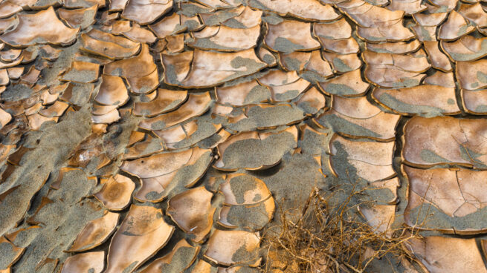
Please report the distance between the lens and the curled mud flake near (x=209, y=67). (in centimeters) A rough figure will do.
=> Around 146 cm.
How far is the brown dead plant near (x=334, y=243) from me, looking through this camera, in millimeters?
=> Around 1028 mm.
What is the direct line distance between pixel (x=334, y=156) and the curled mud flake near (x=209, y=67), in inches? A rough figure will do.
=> Around 16 in.
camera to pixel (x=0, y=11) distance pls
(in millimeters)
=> Around 1751 mm.
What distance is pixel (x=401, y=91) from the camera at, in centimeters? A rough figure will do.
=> Around 134 cm.
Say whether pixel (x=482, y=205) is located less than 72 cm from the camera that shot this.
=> No.
